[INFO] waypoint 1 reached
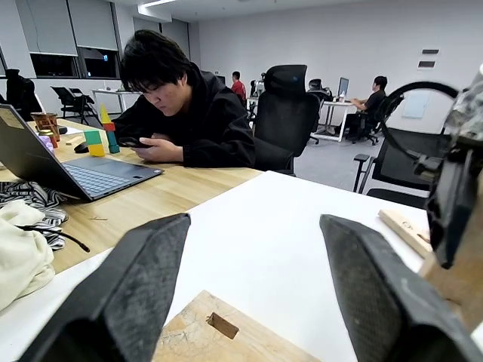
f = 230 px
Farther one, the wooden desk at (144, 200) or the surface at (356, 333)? wooden desk at (144, 200)
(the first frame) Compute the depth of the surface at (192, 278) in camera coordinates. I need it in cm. 32.8
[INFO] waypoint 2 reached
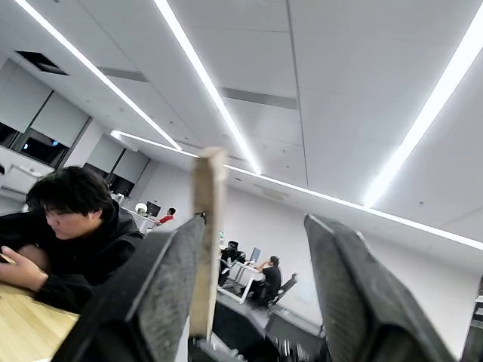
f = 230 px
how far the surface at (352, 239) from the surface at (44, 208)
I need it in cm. 98.0
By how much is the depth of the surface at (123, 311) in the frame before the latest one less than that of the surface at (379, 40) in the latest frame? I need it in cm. 141.9
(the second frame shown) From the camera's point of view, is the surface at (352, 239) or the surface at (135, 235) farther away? surface at (135, 235)
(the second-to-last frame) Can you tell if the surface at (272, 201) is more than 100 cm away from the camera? nope
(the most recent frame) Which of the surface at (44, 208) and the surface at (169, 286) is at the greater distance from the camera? surface at (44, 208)
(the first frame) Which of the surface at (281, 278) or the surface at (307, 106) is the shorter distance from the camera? surface at (281, 278)
